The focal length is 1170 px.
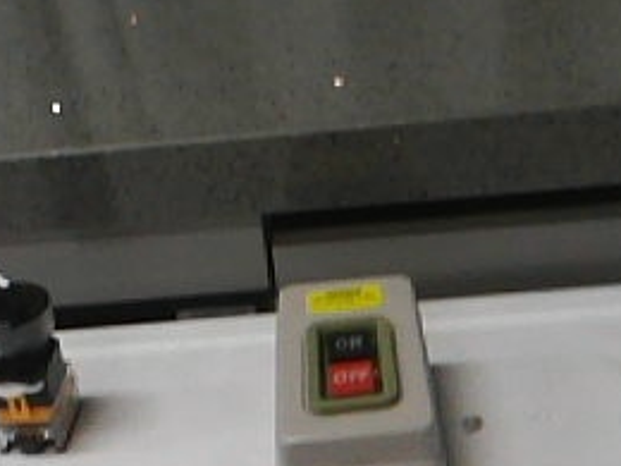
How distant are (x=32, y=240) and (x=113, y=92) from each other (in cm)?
8.4

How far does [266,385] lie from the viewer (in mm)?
517

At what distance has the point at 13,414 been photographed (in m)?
0.48

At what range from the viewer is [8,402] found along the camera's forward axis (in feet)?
1.55

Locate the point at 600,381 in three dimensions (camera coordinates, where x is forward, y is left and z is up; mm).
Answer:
(500, -122, -63)

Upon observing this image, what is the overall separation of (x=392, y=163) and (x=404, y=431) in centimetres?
15.5

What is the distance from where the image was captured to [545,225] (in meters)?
0.56

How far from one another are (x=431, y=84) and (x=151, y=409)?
0.20m

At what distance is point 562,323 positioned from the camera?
21.24 inches

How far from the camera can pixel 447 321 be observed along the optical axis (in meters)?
0.55

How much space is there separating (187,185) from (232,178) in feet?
0.07

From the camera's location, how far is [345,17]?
64.0cm

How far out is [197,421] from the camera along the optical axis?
1.636 ft

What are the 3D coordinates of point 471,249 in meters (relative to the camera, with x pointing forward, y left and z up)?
(0.563, -0.077, -0.008)

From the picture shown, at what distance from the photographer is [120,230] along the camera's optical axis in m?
0.55

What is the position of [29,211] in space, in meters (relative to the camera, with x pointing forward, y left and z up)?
(0.533, 0.128, 0.010)

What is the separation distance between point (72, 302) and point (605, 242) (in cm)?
25.8
